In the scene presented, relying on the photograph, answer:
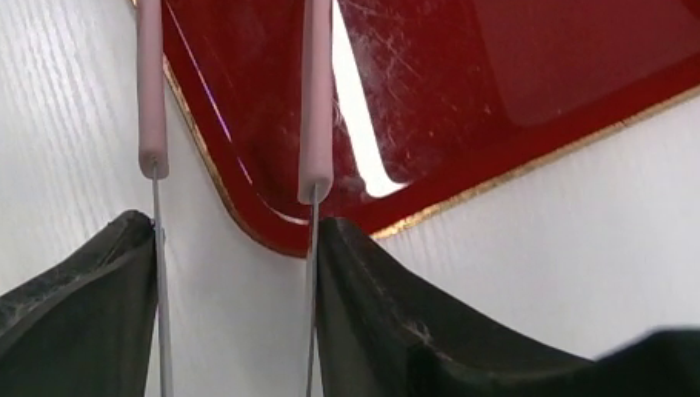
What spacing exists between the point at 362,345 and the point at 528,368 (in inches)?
1.21

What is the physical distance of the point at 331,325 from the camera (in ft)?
0.41

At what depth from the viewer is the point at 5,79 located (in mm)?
204

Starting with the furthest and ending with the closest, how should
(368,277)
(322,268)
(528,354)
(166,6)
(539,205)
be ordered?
(539,205)
(166,6)
(322,268)
(368,277)
(528,354)

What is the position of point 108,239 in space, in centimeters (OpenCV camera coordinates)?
(-4.5, 0.8, 12.0)

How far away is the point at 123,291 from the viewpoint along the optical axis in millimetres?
106

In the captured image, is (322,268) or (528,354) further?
(322,268)

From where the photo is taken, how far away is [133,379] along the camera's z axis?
4.62 inches

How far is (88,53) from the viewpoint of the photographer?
20.7 cm

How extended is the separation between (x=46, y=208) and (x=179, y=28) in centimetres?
7.4

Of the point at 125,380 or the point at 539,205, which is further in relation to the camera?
the point at 539,205

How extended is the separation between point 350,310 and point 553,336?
5.81 inches

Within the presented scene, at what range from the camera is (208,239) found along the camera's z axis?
0.711 feet

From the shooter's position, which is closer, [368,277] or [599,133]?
[368,277]

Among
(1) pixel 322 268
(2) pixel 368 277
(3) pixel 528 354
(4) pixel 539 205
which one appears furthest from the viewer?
(4) pixel 539 205

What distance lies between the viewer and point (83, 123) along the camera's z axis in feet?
0.68

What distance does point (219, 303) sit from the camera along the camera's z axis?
219mm

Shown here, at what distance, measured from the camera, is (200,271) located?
8.55 inches

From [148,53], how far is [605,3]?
0.16m

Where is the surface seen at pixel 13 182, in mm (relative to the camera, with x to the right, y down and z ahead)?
(-112, -5, 207)

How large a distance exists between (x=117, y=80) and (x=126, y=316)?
0.12 m

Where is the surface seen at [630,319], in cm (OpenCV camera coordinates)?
(9.0, 3.9, 23.6)

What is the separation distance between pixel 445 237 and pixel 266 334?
67mm
